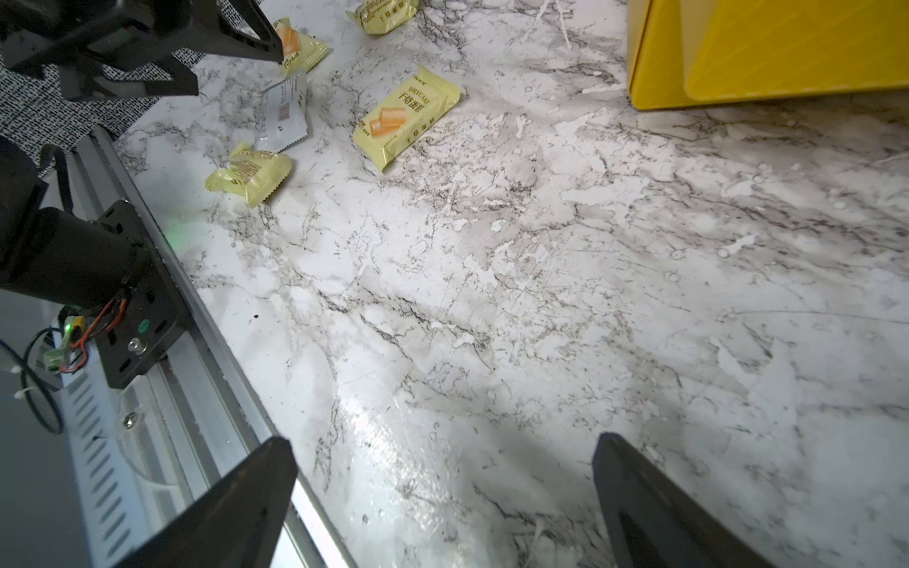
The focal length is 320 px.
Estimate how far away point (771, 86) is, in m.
0.107
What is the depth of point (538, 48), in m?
0.268
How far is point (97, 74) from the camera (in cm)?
17.4
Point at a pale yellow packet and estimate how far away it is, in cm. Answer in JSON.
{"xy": [418, 103], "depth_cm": 25.8}
